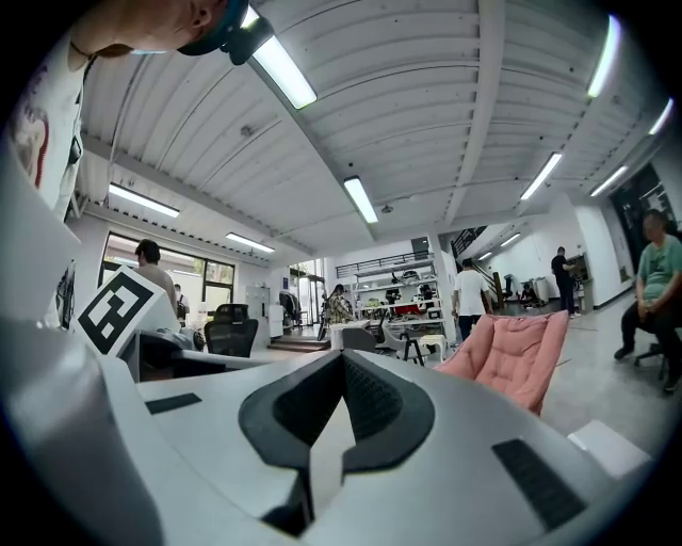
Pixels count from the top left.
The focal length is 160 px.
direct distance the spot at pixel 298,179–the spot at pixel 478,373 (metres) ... 2.69
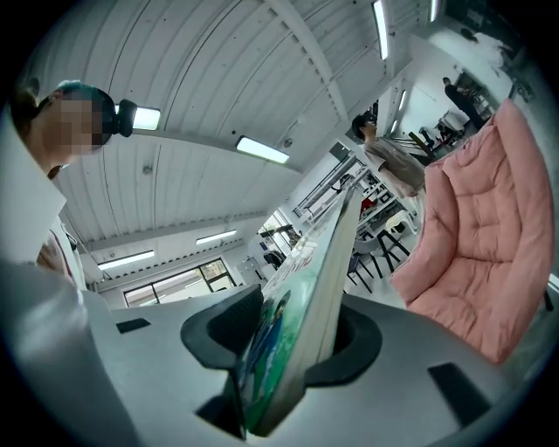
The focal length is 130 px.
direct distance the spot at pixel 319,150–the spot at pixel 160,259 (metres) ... 5.22
